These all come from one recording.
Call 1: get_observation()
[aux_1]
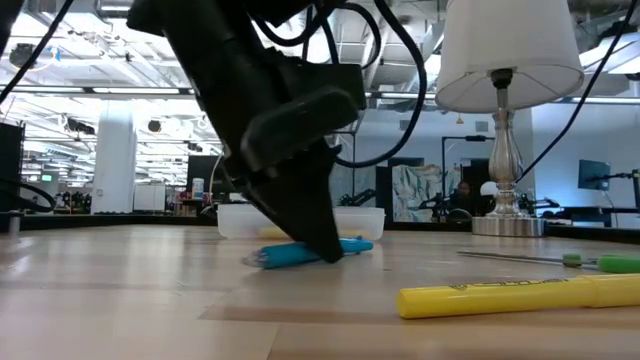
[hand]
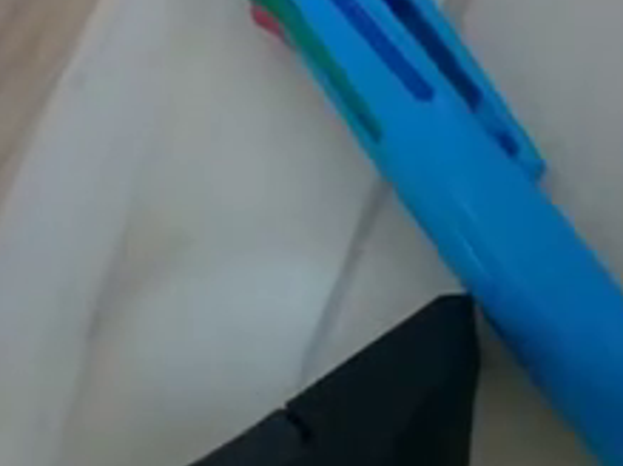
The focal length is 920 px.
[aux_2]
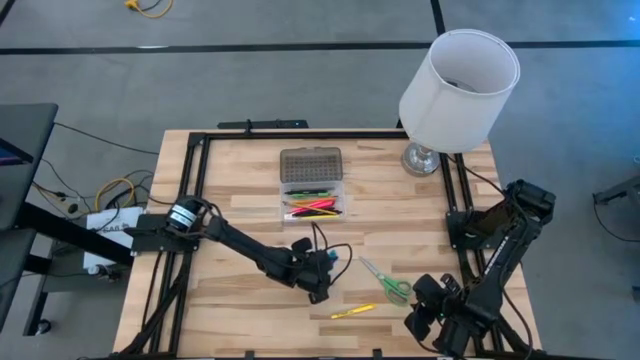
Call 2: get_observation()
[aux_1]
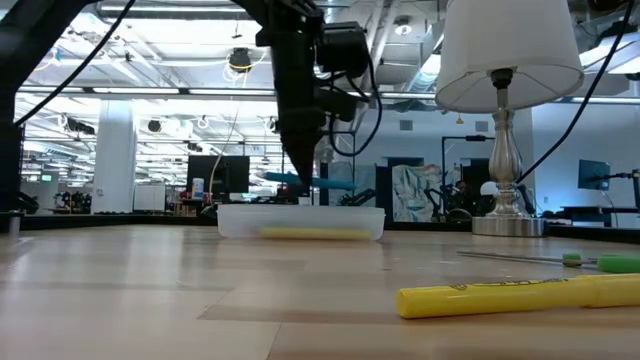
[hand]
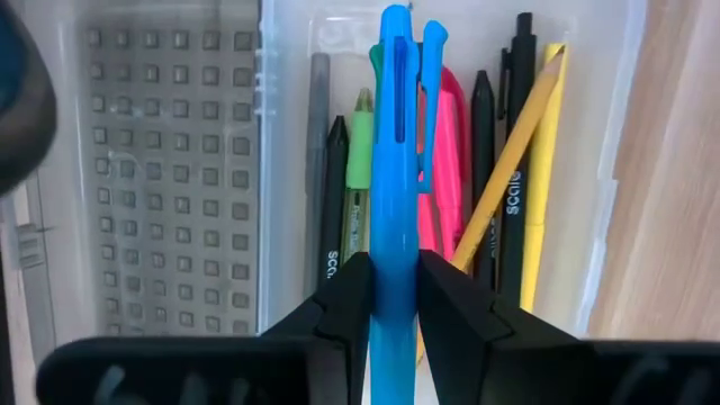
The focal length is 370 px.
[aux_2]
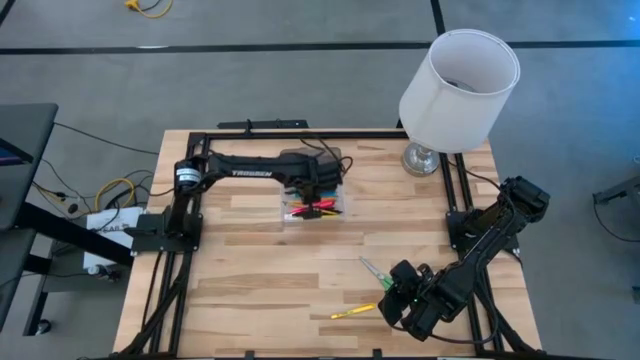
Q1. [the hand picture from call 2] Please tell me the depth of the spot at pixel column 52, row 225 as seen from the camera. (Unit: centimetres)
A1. Approx. 20.0 cm.

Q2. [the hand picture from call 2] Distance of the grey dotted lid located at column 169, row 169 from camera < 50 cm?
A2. Yep.

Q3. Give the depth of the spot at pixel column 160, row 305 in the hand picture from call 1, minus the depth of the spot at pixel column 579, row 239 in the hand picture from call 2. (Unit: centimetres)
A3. -6.2 cm.

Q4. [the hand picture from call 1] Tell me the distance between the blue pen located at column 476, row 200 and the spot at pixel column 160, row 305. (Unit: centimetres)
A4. Approx. 3.7 cm.

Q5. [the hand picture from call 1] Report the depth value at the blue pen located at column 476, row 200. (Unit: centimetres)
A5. Approx. 8.7 cm.

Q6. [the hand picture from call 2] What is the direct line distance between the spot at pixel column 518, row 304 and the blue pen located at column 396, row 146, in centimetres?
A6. Approx. 10.6 cm.

